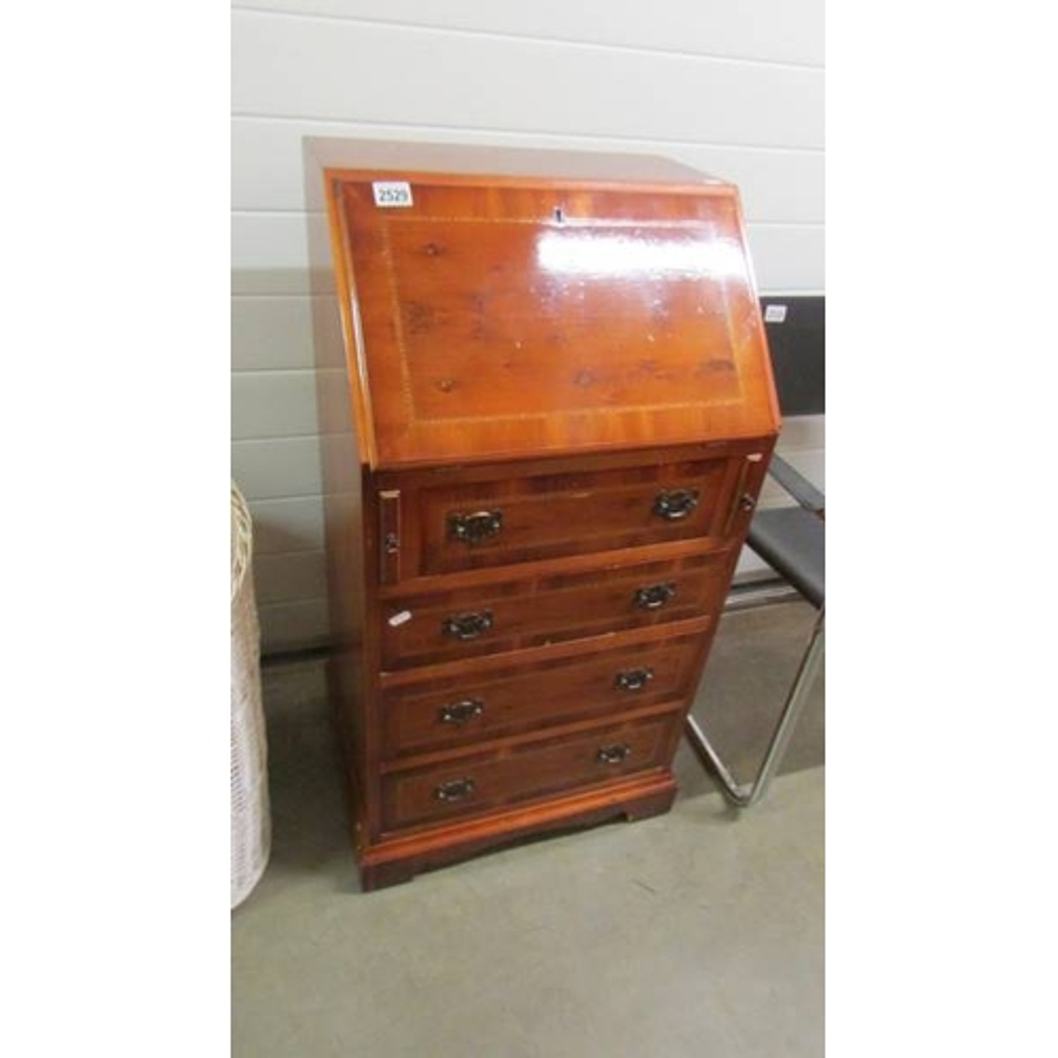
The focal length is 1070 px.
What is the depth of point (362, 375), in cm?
119.8
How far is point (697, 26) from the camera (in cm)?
161.5
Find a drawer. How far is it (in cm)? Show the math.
Position in the image: (559, 515)
Opposite edges: (381, 532), (758, 485)
Span in pixels = sqrt((758 - 381)^2 + (532 - 485)^2) = 380 px
Real span ≈ 47.1 cm
Depth = focal length * real span / span in pixels = 1070 * 47.1 / 380 = 132.6 cm
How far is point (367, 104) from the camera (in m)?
1.525
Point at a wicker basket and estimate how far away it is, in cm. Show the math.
Position in the image: (244, 716)
Opposite edges: (235, 487), (248, 894)
Span in pixels = sqrt((248 - 235)^2 + (894 - 487)^2) = 407 px
Real span ≈ 57.5 cm
Depth = focal length * real span / span in pixels = 1070 * 57.5 / 407 = 151.2 cm
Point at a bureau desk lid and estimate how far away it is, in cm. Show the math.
Position in the image: (544, 314)
Opposite edges: (341, 297), (764, 339)
Span in pixels = sqrt((764 - 341)^2 + (339 - 297)^2) = 425 px
Real span ≈ 50.4 cm
Depth = focal length * real span / span in pixels = 1070 * 50.4 / 425 = 126.9 cm
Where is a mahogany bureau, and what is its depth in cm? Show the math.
Position in the image: (527, 477)
Opposite edges: (502, 838), (546, 153)
Span in pixels = sqrt((546 - 502)^2 + (838 - 153)^2) = 686 px
Real span ≈ 85.3 cm
Depth = focal length * real span / span in pixels = 1070 * 85.3 / 686 = 133.0 cm
